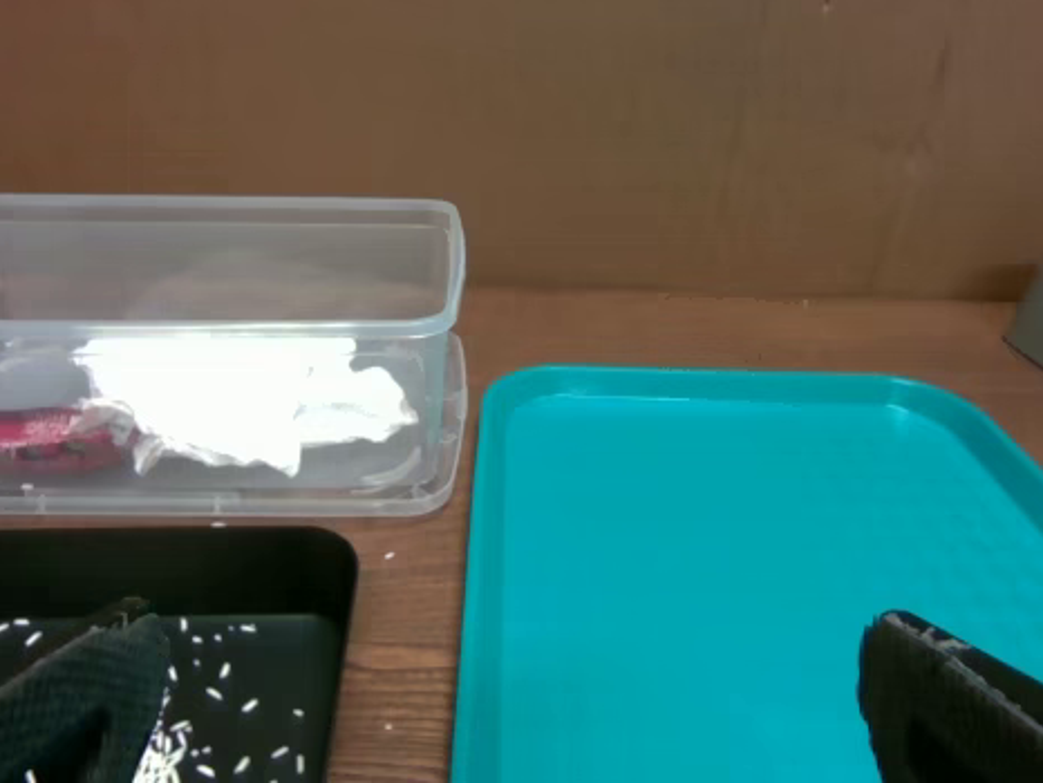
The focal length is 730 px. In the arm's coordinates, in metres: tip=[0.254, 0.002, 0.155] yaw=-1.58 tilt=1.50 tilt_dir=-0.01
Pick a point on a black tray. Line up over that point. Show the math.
Black tray: at (242, 585)
Spot straight below the gripper: below the image
Gap right in the image ~ -0.105 m
Gap up in the image ~ 0.150 m
Image right, in the arm's axes = (cos(yaw), sin(yaw)) = (cos(-1.58), sin(-1.58)) = (-0.009, -1.000)
Image up, in the arm's axes = (-sin(yaw), cos(yaw)) = (1.000, -0.009)
Move = gap right * image right + gap up * image up = -0.105 * (-0.009, -1.000) + 0.150 * (1.000, -0.009) = (0.151, 0.104) m
Target = tip + move = (0.254, 0.002) + (0.151, 0.104) = (0.405, 0.106) m
Length of the move = sqrt(0.151**2 + 0.104**2) = 0.183 m
Lined up already (within 0.02 m)? 0.183 >= 0.02, so no
